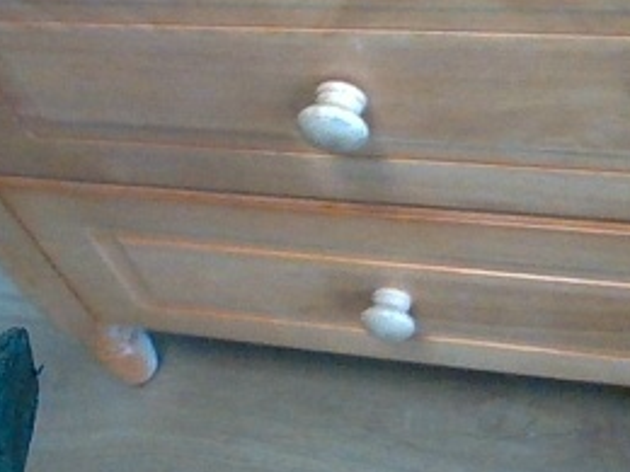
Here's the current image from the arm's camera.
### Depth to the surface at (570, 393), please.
Approx. 616 mm.

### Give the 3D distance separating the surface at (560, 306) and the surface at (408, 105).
Approx. 149 mm.

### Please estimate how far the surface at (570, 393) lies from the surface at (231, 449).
Approx. 220 mm.

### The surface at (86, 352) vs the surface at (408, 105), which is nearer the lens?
The surface at (408, 105).

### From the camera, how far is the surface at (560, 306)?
Approx. 439 mm.

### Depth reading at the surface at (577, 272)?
Approx. 411 mm.

